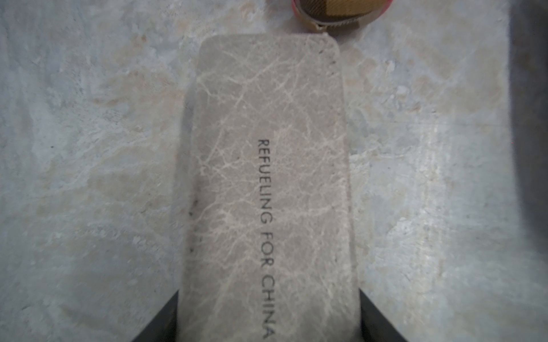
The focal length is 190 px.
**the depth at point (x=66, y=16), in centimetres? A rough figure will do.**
15 cm

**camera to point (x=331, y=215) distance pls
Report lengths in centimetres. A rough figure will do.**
8 cm

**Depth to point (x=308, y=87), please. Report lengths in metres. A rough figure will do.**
0.09 m

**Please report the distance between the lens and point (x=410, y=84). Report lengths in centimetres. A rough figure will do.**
11 cm

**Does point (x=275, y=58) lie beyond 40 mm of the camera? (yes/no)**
Yes

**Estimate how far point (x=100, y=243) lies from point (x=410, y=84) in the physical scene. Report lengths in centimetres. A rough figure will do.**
21 cm

